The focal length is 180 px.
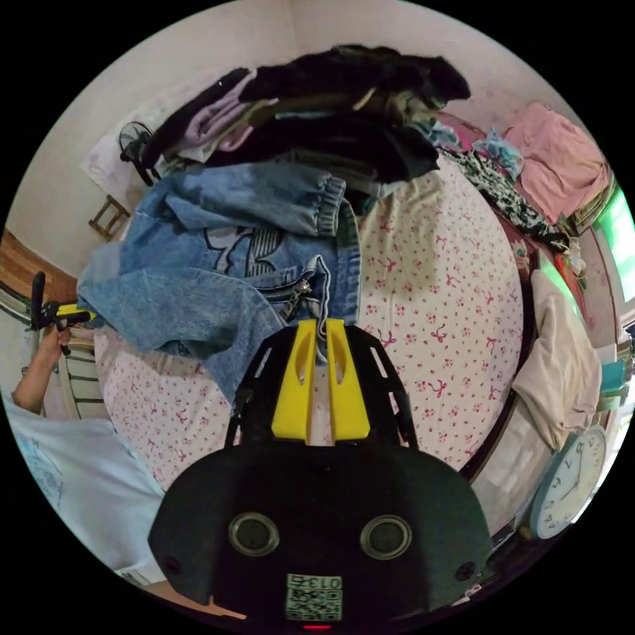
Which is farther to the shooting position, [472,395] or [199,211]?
[199,211]

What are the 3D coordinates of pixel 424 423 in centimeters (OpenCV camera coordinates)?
(17.0, 16.3, 24.4)

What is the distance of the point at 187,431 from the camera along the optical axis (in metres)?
0.258

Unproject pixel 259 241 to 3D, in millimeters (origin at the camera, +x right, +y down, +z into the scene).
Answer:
(-115, -159, 329)

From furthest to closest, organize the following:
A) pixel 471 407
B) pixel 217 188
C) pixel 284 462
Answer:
1. pixel 217 188
2. pixel 471 407
3. pixel 284 462

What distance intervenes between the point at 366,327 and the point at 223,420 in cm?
28.5

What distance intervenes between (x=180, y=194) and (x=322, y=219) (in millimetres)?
377

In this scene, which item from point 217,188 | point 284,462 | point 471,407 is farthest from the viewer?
point 217,188

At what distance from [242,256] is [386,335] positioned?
0.299m

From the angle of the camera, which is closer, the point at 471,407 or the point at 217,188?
the point at 471,407

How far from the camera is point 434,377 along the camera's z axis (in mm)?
261

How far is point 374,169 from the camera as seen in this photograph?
0.820 feet

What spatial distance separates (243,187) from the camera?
11.66 inches

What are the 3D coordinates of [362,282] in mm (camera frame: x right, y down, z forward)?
(76, -69, 309)

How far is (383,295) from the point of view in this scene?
30.1cm

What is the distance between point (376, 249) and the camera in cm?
32.4

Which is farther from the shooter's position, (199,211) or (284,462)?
(199,211)

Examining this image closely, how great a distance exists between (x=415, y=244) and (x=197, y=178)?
51.4 centimetres

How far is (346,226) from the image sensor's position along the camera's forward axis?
0.305 metres

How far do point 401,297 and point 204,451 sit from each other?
0.448 metres

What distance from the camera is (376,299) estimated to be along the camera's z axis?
0.300m

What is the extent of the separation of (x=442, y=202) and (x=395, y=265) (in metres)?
0.268

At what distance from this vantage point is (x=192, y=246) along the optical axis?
35.0cm
